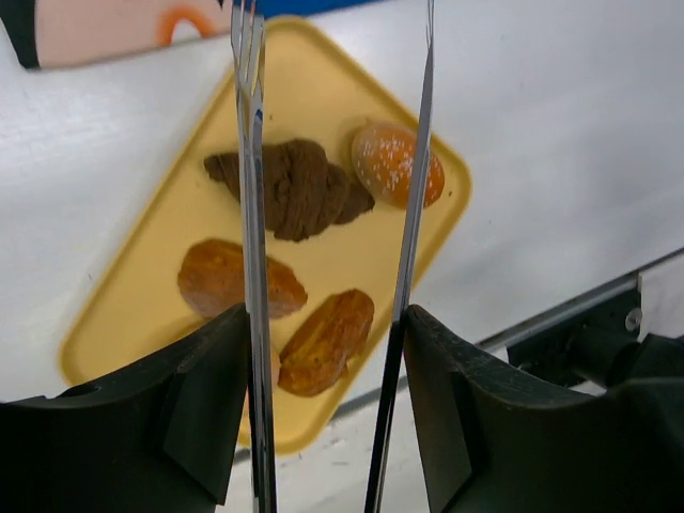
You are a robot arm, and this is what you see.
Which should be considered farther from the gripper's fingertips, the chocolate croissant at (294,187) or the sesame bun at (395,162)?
sesame bun

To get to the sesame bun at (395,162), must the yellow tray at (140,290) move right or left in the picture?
right

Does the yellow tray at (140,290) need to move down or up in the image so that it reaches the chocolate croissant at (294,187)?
up

